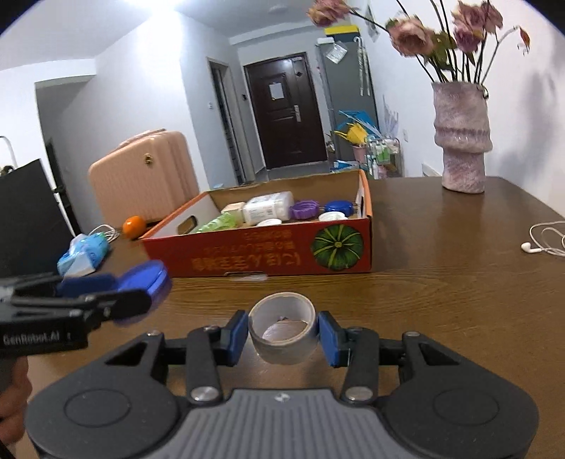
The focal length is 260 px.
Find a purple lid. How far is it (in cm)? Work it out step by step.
Pixel: (304, 209)
Endpoints: (290, 209), (319, 209)
Apparent size = 319 − 290 = 29 px
True size ≈ 5.1 cm
Distance from the camera = focal length × true size / apparent size = 260 × 5.1 / 29 = 45.7 cm
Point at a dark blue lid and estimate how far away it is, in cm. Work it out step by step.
Pixel: (336, 206)
Endpoints: (326, 204), (353, 210)
Apparent size = √((353 − 326)² + (210 − 204)²) = 28 px
True size ≈ 5.0 cm
Distance from the camera = focal length × true size / apparent size = 260 × 5.0 / 28 = 46.4 cm
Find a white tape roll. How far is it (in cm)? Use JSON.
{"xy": [275, 308], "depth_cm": 16.9}
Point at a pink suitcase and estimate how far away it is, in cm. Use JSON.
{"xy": [148, 177], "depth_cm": 59.0}
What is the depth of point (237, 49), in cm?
369.4
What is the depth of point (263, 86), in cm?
405.2
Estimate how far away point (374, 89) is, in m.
2.325
